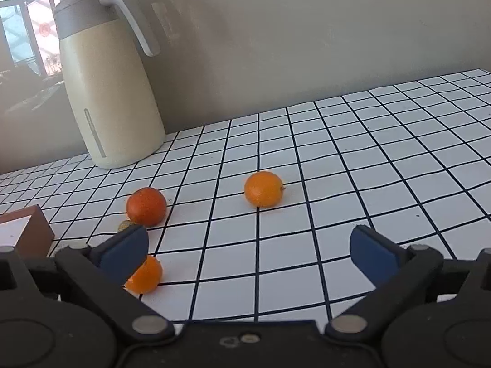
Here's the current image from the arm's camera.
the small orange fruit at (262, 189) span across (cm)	4
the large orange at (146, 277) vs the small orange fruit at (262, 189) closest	large orange
